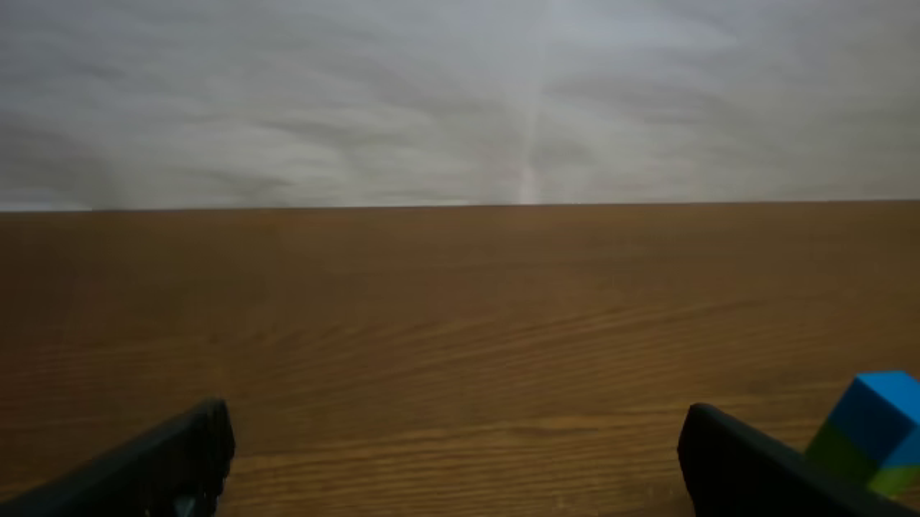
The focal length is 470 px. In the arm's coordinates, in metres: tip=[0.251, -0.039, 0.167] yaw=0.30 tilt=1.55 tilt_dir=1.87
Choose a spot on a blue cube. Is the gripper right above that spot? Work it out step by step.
Blue cube: pixel (879, 414)
Spot straight below the gripper: below the picture
Gap right in the picture ≈ 0.167 m
Gap up in the picture ≈ 0.072 m
Picture right, in the arm's axes = (cos(yaw), sin(yaw)) = (cos(0.30), sin(0.30)) = (0.955, 0.296)
Picture up, in the arm's axes = (-sin(yaw), cos(yaw)) = (-0.296, 0.955)
Move = gap right × picture right + gap up × picture up = 0.167 × (0.955, 0.296) + 0.072 × (-0.296, 0.955) = (0.138, 0.118) m
Goal = tip + move = (0.251, -0.039) + (0.138, 0.118) = (0.389, 0.079) m
Length of the move = √(0.138² + 0.118²) = 0.182 m
Lined up (within 0.02 m)? 0.182 ≥ 0.02, so no
